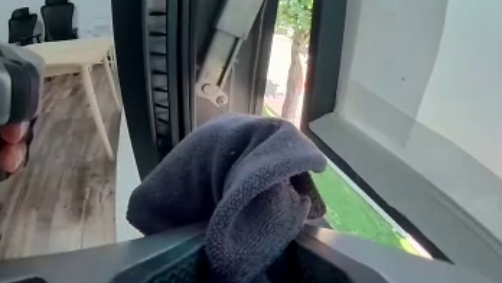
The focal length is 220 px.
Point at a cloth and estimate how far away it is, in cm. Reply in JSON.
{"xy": [237, 173], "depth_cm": 8.7}
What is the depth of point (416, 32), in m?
0.146
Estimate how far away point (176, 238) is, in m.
0.079
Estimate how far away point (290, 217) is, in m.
0.082
